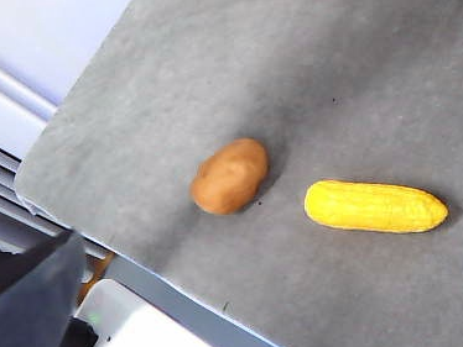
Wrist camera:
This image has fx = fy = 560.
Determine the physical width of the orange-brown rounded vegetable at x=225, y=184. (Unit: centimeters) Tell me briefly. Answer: 6.0 cm, roughly.
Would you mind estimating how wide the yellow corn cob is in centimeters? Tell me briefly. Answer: Probably around 3.9 cm.
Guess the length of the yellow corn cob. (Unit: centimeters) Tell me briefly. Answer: Approximately 12.7 cm.
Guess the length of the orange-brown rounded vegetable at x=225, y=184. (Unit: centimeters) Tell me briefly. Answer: 9.0 cm, roughly.
